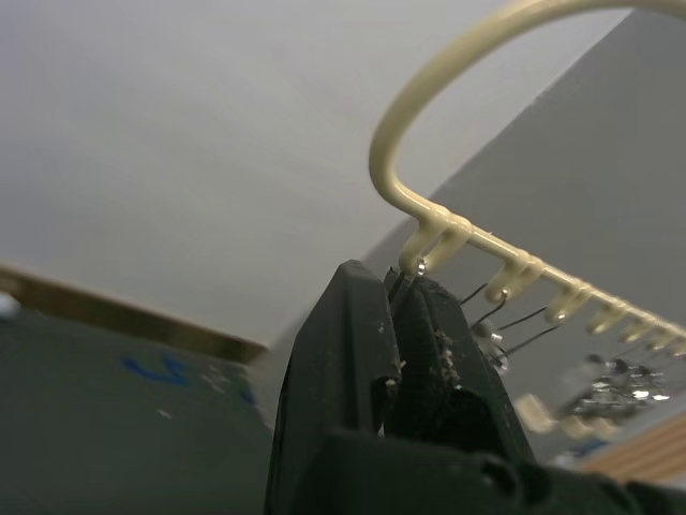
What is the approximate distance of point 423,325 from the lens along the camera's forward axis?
0.075m

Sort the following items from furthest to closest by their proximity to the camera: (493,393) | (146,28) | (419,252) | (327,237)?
(327,237)
(146,28)
(419,252)
(493,393)

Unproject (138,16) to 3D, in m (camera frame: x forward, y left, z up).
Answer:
(0.529, 0.258, 0.306)

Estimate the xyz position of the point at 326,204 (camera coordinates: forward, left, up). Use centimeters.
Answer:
(79.8, 3.0, 10.1)

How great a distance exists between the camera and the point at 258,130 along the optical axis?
678 mm

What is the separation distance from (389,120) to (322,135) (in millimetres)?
638

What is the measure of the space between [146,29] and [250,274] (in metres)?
0.469

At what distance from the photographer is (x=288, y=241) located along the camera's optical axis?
835 millimetres

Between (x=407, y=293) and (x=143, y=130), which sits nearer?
(x=407, y=293)

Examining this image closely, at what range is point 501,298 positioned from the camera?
0.391ft

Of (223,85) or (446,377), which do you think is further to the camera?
(223,85)

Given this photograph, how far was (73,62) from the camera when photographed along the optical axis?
1.780ft

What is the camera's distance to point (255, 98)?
0.647 metres

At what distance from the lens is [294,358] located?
0.253 ft

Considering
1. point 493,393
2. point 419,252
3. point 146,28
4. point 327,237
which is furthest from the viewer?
point 327,237

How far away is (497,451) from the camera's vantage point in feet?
0.194

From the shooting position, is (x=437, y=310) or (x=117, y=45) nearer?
(x=437, y=310)

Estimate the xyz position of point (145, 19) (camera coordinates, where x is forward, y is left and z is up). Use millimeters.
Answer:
(534, 252, 305)

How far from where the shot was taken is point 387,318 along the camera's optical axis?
0.072 meters

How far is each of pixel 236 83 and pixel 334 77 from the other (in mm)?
151

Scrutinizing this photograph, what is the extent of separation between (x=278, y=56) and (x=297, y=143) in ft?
0.448
